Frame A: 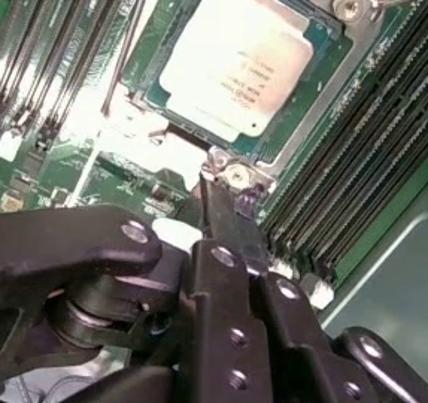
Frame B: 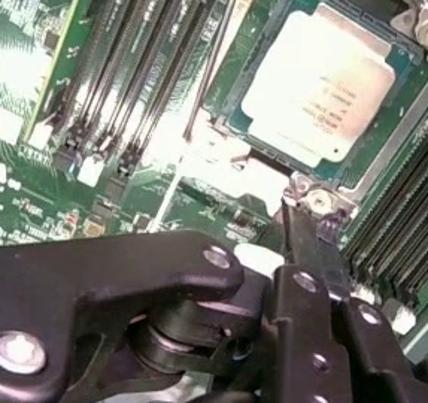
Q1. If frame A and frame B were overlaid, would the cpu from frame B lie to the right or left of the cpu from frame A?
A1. right

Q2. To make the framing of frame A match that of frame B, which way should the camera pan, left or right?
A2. left

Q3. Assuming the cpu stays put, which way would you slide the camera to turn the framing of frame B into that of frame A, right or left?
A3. right

